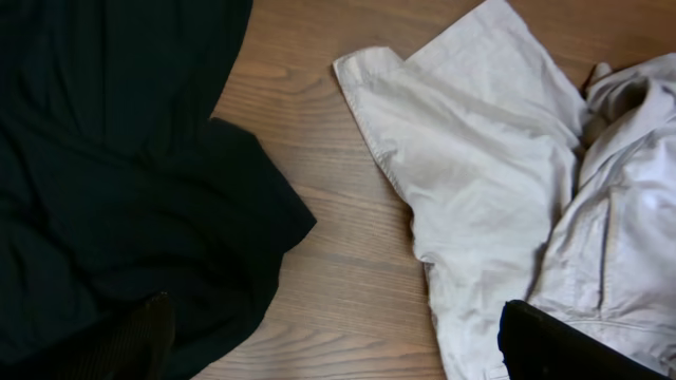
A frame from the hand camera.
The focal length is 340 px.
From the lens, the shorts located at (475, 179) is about 41 cm away.
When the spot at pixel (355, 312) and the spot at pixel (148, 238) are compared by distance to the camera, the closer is the spot at pixel (148, 238).
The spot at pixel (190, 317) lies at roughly 36 cm from the camera.
